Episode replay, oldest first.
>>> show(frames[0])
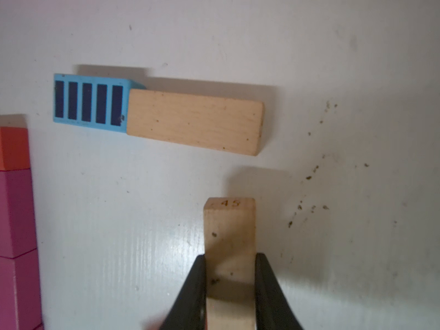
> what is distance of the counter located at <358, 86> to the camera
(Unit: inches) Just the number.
3.6
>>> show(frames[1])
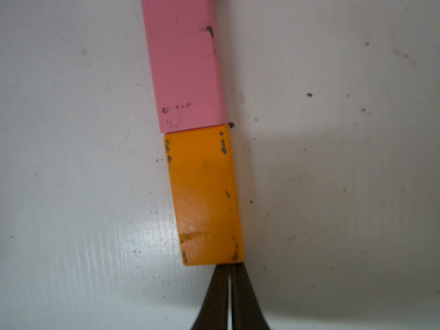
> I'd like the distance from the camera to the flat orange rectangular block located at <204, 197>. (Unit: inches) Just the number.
3.2
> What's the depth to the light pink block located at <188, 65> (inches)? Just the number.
3.0
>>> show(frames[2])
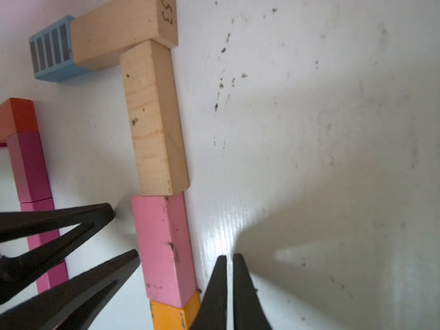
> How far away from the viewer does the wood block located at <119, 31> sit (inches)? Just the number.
4.1
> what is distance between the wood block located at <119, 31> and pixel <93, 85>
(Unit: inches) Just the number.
2.1
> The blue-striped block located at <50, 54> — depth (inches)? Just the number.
5.3
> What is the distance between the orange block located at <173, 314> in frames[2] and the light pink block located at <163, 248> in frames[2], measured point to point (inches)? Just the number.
1.5
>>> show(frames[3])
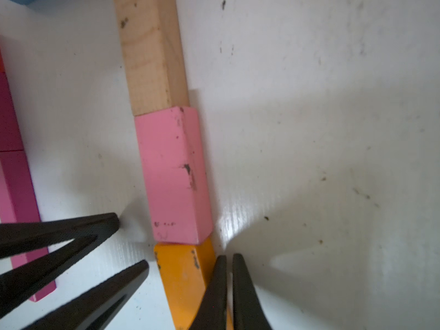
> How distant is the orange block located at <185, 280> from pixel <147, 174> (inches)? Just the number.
2.0
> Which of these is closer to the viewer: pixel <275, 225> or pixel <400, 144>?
pixel <400, 144>
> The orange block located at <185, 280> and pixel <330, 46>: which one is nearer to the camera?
pixel <330, 46>
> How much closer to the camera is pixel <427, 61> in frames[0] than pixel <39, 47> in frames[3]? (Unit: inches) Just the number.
1.9
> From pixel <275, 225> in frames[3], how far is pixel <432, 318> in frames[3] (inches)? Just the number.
2.6
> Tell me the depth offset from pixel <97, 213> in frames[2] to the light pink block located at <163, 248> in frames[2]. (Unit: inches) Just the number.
-1.0
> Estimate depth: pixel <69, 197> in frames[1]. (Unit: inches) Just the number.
4.3
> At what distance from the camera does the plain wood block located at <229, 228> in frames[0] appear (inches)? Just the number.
3.3
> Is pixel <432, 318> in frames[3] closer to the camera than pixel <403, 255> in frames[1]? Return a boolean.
true
